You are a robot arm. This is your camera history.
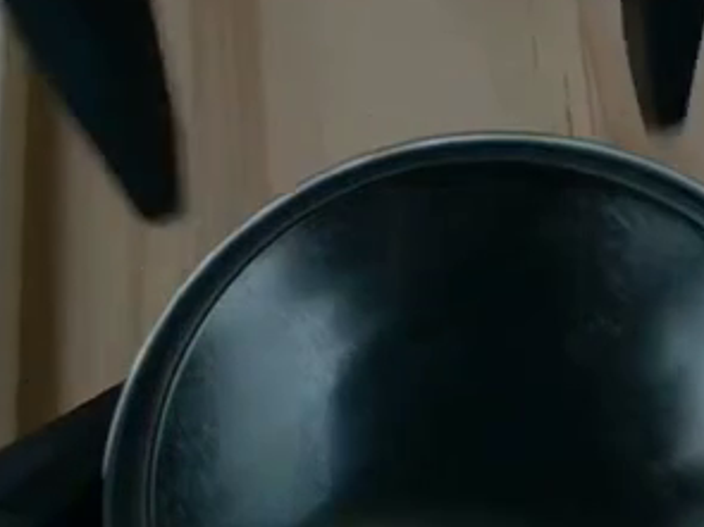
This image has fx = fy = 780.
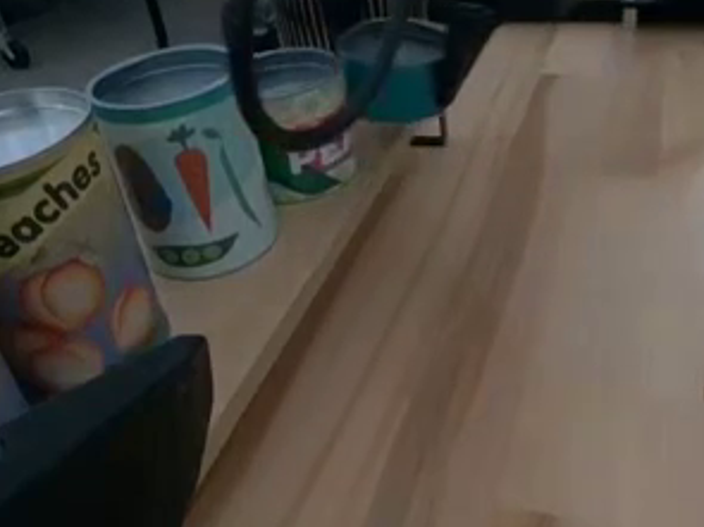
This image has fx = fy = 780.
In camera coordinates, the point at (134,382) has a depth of 9.0 cm.
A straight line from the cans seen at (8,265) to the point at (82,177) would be 3.5 cm long.
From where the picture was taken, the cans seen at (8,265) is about 24.7 cm away.
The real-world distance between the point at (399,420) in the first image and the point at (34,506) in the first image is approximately 2.9 cm.
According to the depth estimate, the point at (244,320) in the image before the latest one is 6.8 cm from the camera.
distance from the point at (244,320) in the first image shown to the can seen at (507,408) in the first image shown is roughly 2.4 cm
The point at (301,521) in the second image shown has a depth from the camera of 29.1 cm.
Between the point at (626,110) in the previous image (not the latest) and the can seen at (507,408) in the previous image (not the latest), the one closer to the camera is the can seen at (507,408) in the previous image (not the latest).
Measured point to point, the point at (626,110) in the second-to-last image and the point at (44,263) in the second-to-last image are 21.0 cm apart.
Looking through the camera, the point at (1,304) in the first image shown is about 24.3 cm away.
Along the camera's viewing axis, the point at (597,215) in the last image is 42.1 cm out.
